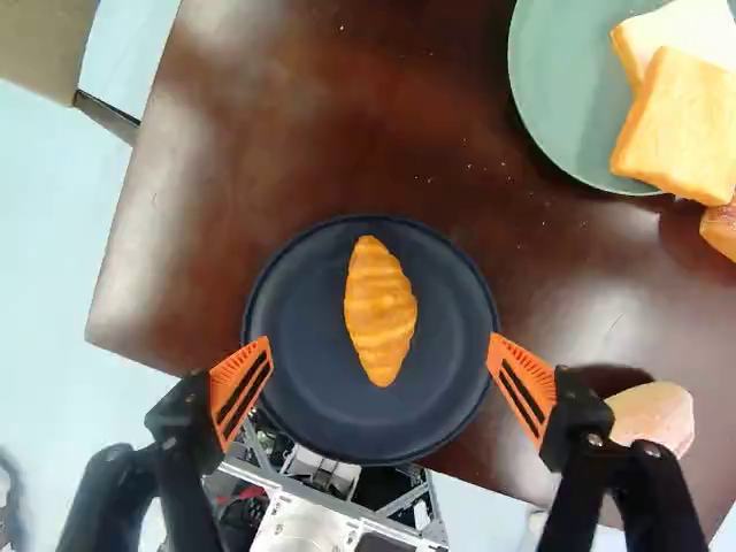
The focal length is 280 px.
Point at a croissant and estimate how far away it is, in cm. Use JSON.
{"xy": [380, 311], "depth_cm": 23.4}
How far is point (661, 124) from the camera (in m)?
0.231
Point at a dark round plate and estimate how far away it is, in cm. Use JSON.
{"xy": [305, 397], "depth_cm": 29.1}
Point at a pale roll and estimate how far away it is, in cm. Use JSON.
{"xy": [657, 415], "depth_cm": 23.9}
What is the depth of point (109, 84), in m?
0.863
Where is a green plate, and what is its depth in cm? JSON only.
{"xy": [564, 104], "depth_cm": 25.9}
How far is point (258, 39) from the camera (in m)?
0.262
